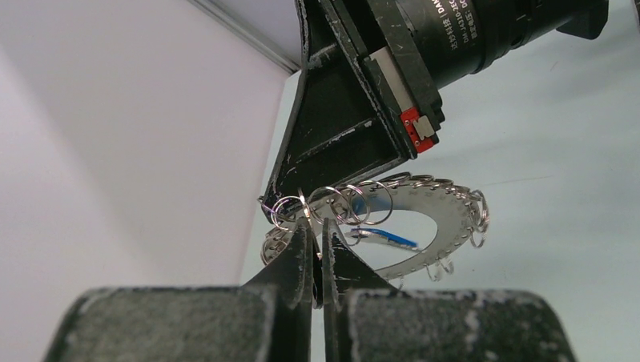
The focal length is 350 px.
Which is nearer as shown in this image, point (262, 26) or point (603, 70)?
point (603, 70)

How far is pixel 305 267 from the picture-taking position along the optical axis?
9.1 cm

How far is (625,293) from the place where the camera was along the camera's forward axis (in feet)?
0.97

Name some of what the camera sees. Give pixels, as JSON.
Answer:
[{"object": "keyring", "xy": [456, 223]}, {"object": "blue key", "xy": [384, 235]}]

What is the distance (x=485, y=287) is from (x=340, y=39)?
1.122ft

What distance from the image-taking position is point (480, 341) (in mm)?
31

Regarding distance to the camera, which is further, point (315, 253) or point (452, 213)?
point (452, 213)

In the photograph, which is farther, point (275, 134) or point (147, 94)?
point (275, 134)

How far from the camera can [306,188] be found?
0.18 m

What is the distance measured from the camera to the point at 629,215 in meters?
0.31

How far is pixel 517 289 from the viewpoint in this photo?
35.5 cm

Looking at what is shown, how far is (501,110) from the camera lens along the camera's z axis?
0.45 m

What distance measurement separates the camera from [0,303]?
1.643ft

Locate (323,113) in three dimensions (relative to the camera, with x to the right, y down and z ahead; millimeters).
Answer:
(2, -34, 172)

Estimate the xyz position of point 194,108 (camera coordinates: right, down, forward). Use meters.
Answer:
(-0.278, -0.160, 0.765)

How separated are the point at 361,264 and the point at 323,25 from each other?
11.4 cm

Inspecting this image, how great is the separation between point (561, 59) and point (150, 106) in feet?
2.29

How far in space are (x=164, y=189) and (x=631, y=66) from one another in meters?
0.73
